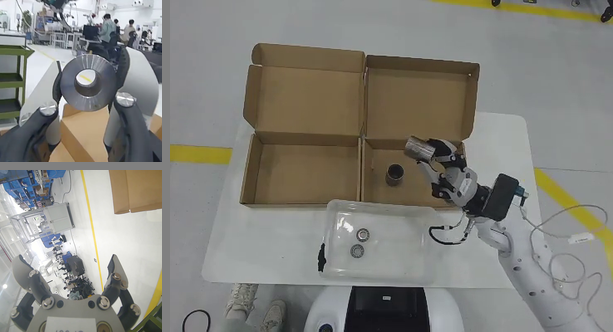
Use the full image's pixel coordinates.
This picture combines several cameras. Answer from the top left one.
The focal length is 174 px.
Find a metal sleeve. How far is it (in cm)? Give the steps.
Position in the image: (105, 81)
Endpoints: (82, 55), (95, 111)
Size in the image = √((95 - 82)² + (111 - 55)²) = 57 px
True size ≈ 3.8 cm
Depth = focal length · true size / size in the image = 174 · 3.8 / 57 = 11.6 cm
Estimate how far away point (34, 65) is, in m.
3.767
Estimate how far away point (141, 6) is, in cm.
662.3
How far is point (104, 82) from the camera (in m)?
0.117
